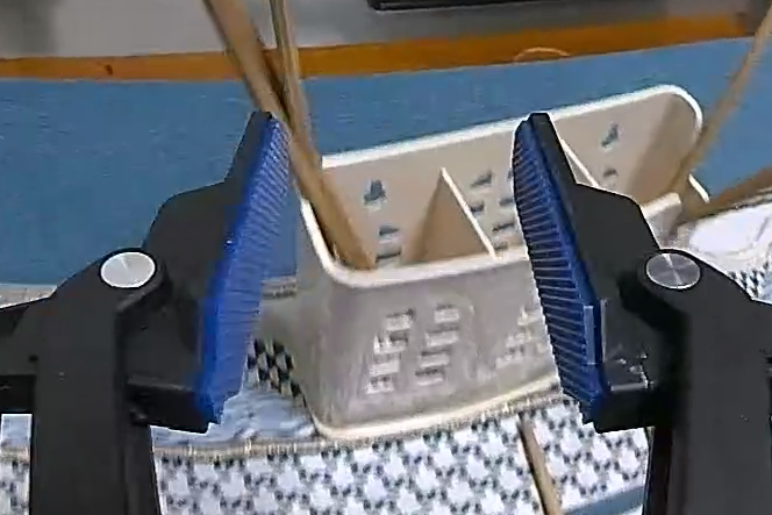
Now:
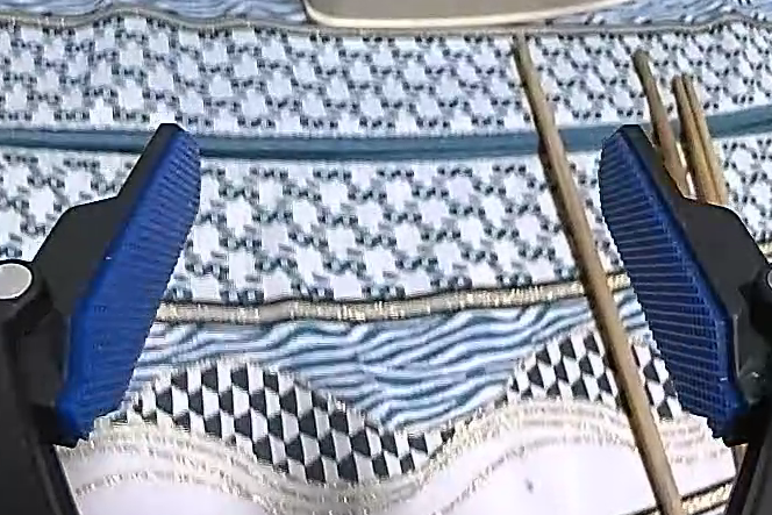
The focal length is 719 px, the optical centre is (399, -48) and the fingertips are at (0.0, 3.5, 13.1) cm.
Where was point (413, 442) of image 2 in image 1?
out of view
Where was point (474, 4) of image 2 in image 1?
[478, 394]
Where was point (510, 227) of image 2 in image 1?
out of view
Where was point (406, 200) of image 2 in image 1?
out of view
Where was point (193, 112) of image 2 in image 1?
out of view
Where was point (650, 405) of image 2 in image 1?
out of view
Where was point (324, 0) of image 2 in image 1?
[330, 413]
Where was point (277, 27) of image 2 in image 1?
[288, 448]
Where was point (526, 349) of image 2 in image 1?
out of view
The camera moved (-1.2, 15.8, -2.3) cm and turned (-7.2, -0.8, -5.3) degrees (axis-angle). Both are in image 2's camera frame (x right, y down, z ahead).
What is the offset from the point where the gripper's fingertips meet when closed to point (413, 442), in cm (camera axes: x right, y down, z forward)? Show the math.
Match in image 1: out of view, so can't triangulate
Estimated depth ~ 19.1 cm
Right of the camera ~ 0.4 cm
Down from the camera ~ 15.7 cm
From the fingertips = (right, down, depth) - fingertips = (0.4, 15.7, 19.1) - (0.0, 3.5, 13.1) = (0.4, 12.2, 6.0) cm
Between the fingers? no
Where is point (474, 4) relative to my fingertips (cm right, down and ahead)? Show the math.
Match in image 1: (478, 394)
Lens distortion: too large to triangulate
Estimated depth ~ 35.3 cm
Right of the camera = (x - centre x) * depth / focal length = (474 - 399) * 35.3 / 719 = 3.7 cm
Down from the camera = (y - centre y) * depth / focal length = (4 - (-48)) * 35.3 / 719 = 2.6 cm
From the fingertips = (right, down, depth) - fingertips = (3.7, 2.6, 35.3) - (0.0, 3.5, 13.1) = (3.7, -0.9, 22.2) cm
Between the fingers? no
